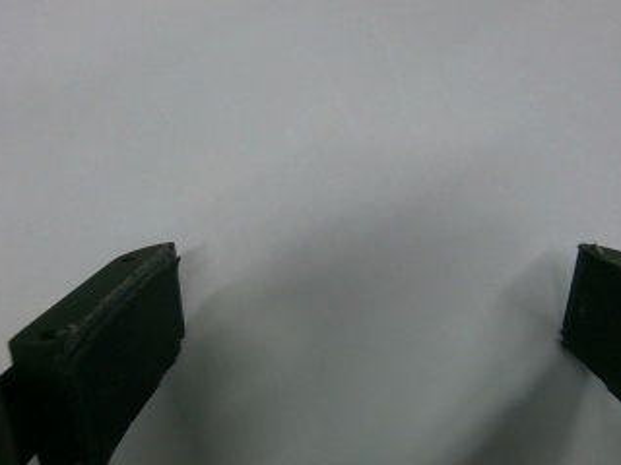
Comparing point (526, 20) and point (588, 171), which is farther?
point (526, 20)

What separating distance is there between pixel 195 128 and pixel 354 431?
0.102 metres

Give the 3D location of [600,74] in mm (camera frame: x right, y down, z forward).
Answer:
(100, -54, 138)

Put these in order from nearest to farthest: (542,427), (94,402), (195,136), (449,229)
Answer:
(94,402) < (542,427) < (449,229) < (195,136)

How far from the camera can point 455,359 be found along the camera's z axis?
10.3 centimetres

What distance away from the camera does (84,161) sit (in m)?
0.137

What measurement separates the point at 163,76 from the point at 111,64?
0.021 metres

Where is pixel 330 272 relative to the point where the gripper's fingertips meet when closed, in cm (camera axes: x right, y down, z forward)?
(-1.1, 0.3, 0.2)

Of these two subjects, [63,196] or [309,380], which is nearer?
[309,380]

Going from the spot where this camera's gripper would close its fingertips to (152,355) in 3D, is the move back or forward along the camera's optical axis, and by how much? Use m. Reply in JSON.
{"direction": "back", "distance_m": 0.032}

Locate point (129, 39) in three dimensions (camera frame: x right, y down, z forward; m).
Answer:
(-0.067, -0.072, 0.160)

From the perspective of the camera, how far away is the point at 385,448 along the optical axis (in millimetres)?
96

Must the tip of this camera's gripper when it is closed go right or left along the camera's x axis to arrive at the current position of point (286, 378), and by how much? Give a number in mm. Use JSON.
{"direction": "left", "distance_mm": 22}

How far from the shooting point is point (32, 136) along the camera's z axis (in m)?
0.143

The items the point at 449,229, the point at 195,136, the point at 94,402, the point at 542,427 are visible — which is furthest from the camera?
the point at 195,136

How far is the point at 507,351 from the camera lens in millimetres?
102

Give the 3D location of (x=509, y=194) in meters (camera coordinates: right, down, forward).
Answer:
(0.059, -0.011, 0.121)

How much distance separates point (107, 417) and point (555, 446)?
94 millimetres

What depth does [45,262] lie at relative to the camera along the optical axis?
0.123 meters

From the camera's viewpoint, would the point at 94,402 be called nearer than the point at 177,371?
Yes

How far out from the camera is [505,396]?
0.098 meters

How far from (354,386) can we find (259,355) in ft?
0.082

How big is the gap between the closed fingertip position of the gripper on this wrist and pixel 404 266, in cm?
1.0

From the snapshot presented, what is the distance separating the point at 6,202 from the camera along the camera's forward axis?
0.132 metres

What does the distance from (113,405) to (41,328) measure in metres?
0.017

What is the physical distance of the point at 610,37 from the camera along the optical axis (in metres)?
0.145
